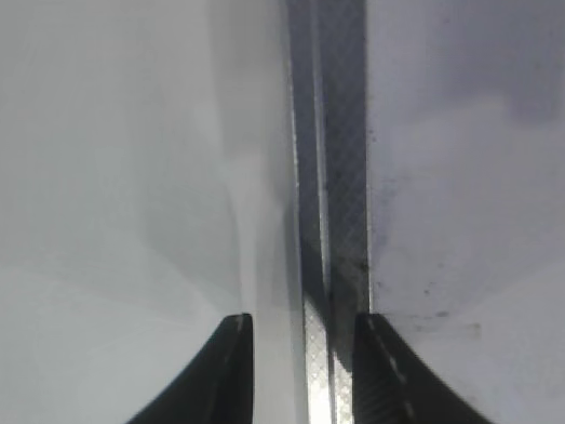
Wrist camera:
[request] how far is point (120, 259) from point (509, 328) in real life
Answer in inches.
[reply] I'd say 3.8 inches.
[request] From this vantage point, how far off is point (509, 328)? Answer in inches.
[reply] Depth: 5.2 inches.
[request] How far from the camera would you say point (476, 217) is? Answer in inches.
[reply] That's 4.9 inches.
[request] Find the distance between point (241, 194) and the camera. Answer in inches.
[reply] Estimated at 5.0 inches.
